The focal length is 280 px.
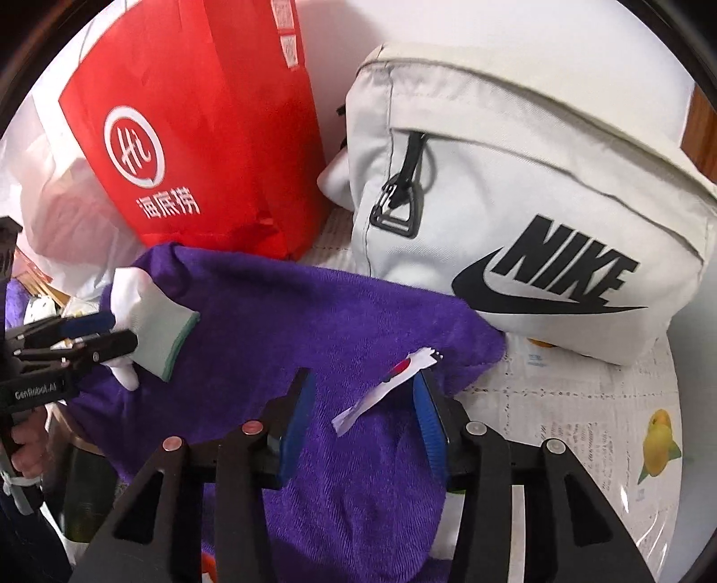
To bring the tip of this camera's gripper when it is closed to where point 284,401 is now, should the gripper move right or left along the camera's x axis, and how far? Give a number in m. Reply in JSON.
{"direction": "left", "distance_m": 0.029}

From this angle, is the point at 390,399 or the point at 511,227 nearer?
the point at 511,227

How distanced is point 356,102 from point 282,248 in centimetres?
12.8

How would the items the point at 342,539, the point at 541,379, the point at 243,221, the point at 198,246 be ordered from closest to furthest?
the point at 342,539 → the point at 541,379 → the point at 243,221 → the point at 198,246

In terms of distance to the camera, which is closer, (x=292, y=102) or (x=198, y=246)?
(x=292, y=102)

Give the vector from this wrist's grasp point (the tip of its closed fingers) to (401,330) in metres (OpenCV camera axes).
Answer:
(0.023, -0.020, 0.051)

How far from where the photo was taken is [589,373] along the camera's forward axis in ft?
0.534

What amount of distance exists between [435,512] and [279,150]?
0.249 metres

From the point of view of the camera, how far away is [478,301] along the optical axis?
6.44 inches

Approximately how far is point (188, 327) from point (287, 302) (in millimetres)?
95

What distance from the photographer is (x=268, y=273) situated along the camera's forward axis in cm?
20.7

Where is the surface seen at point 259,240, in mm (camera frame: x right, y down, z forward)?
(-85, -53, 209)

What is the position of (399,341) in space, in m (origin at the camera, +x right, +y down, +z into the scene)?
(0.023, 0.024, 0.180)

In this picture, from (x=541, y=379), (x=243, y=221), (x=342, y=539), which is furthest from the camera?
(x=243, y=221)

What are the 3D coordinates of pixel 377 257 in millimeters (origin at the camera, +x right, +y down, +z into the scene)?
(10, -32, 187)

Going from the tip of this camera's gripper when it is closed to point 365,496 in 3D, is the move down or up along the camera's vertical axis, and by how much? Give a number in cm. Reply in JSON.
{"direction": "down", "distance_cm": 7.6}

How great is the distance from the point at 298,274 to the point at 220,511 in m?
0.171

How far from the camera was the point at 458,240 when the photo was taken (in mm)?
146

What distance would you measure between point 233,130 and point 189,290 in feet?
0.560

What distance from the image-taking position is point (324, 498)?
0.135 meters

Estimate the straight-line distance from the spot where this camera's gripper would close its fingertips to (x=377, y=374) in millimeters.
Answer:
49

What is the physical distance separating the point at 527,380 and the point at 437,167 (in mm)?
155

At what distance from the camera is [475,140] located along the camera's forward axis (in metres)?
0.118

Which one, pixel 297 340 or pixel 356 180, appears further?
pixel 297 340

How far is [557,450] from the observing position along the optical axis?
60mm

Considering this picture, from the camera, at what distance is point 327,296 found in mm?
200

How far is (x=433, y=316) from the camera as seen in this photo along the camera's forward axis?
171 mm
